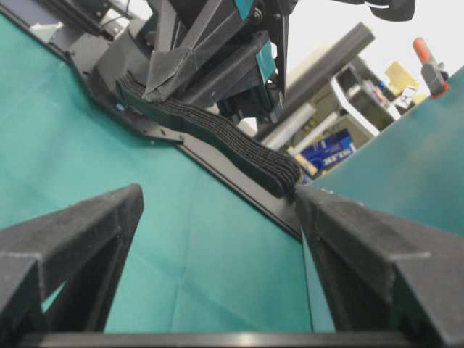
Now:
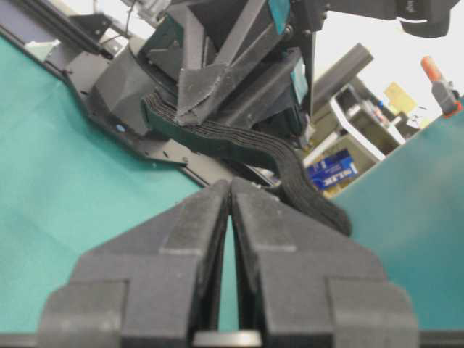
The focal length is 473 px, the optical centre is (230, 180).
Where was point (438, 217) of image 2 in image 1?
[420, 192]
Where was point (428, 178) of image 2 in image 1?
[413, 156]
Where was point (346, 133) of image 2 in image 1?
[345, 113]
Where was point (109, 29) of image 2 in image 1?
[111, 10]
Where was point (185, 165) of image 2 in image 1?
[182, 143]
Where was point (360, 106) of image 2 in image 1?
[360, 86]
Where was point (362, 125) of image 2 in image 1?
[361, 105]
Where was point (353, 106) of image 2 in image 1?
[353, 86]
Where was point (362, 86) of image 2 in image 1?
[363, 66]
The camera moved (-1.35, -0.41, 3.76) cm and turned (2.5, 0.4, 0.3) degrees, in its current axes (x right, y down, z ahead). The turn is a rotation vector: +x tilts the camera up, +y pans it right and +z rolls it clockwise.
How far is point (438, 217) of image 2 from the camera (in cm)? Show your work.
In image 1: (420, 192)
Lens distortion: small
Without the rotation = (420, 192) rotated by (-2.5, -0.4, -0.3) degrees = (417, 212)
Shift in x = 417 - 438 = -21 px
Pixels from centre = 417 - 230 = 187 px
Depth = (focal length * move right - pixels from centre * move ahead) / shift = (473 * (-1.35) - 187 * 3.76) / (-21) = (-638.55 - 703.12) / (-21) = -1341.67 / (-21) = 63.9 cm
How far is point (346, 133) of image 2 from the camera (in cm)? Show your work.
In image 1: (345, 113)
Lens distortion: small
Without the rotation = (345, 113) rotated by (-2.5, -0.4, -0.3) degrees = (341, 133)
Shift in x = 341 - 346 = -5 px, too small to triangulate
Depth by eye ≈ 236.1 cm
